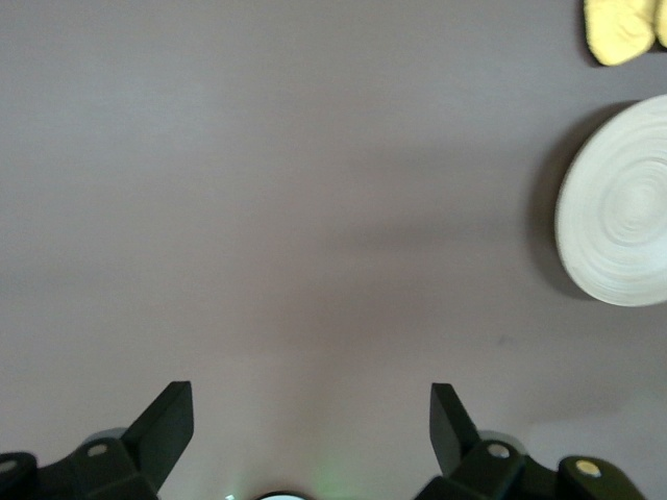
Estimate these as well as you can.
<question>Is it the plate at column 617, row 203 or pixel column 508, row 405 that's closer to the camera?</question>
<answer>the plate at column 617, row 203</answer>
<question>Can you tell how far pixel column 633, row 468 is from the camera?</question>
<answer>76.4 cm</answer>
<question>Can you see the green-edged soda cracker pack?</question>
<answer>no</answer>
